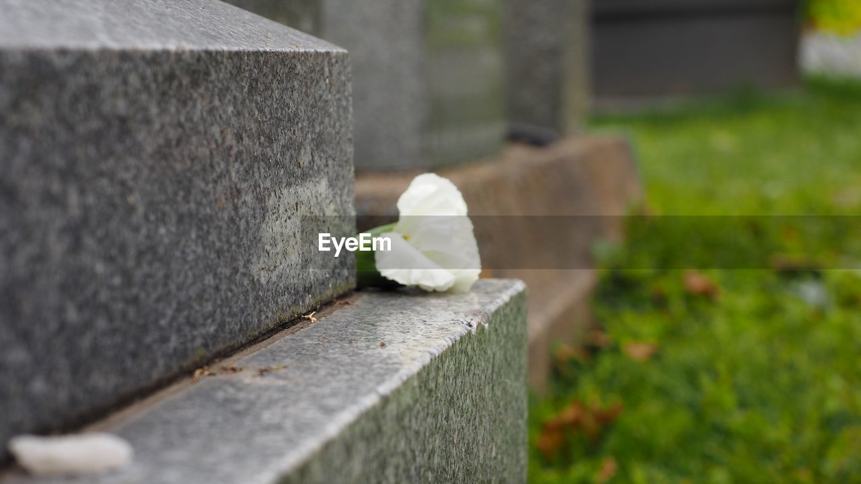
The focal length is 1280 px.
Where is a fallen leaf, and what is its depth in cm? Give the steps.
Location: (574, 425)
Endpoints: (535, 443), (621, 404)
Size in the image = √((621 − 535)² + (443 − 404)²) = 94 px
Real size ≈ 7.6 cm
Distance from the camera = focal length × real size / size in the image = 1280 × 7.6 / 94 = 103.5 cm
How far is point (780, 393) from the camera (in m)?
1.12
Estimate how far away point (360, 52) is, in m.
1.12
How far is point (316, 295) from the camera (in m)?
0.62
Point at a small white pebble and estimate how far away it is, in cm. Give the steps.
Location: (70, 453)
Endpoints: (9, 450), (131, 453)
Size in the image = √((131 − 9)² + (453 − 450)²) = 122 px
Real size ≈ 4.2 cm
Distance from the camera = focal length × real size / size in the image = 1280 × 4.2 / 122 = 44.1 cm
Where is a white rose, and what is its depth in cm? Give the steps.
Location: (431, 238)
Endpoints: (430, 173), (433, 290)
Size in the image = √((433 − 430)² + (290 − 173)²) = 117 px
Real size ≈ 6.0 cm
Distance from the camera = focal length × real size / size in the image = 1280 × 6.0 / 117 = 65.6 cm
